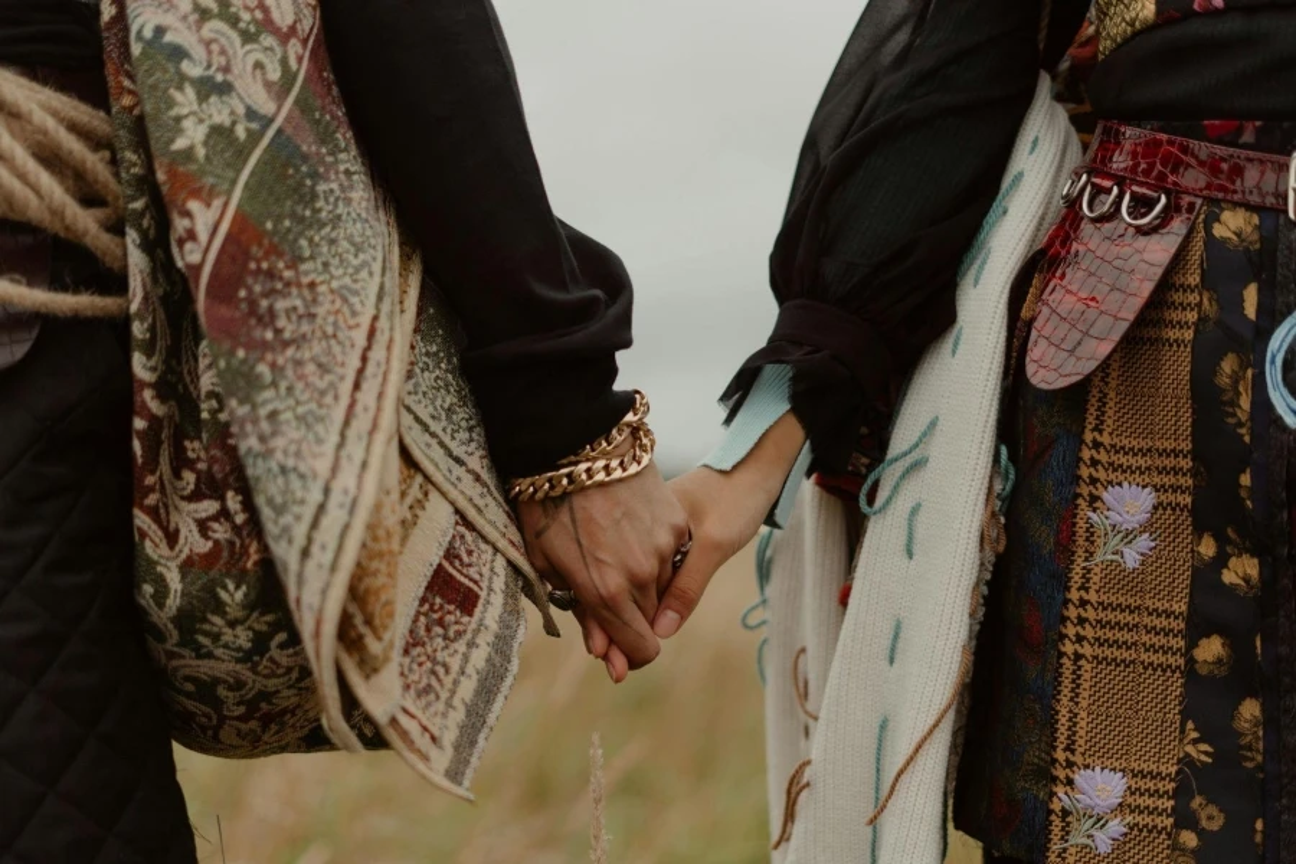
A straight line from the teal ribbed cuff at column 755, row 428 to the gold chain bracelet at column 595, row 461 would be 15.8 cm long.
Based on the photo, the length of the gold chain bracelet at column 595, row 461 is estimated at 7.2 cm.
